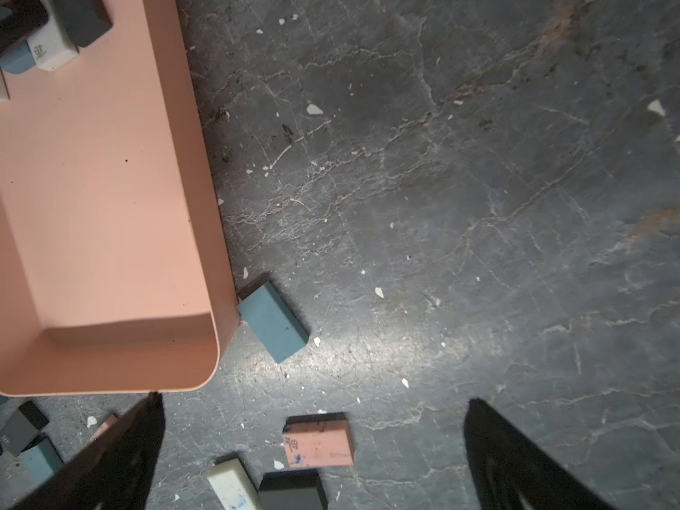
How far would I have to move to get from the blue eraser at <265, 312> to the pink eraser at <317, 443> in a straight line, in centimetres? 8.9 centimetres
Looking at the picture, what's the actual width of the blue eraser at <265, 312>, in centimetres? 2.7 centimetres
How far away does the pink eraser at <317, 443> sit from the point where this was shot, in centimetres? 20.1 centimetres
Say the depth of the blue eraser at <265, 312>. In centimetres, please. 19.2 centimetres
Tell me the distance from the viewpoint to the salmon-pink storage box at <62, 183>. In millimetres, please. 213 millimetres
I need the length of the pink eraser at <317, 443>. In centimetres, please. 4.6 centimetres
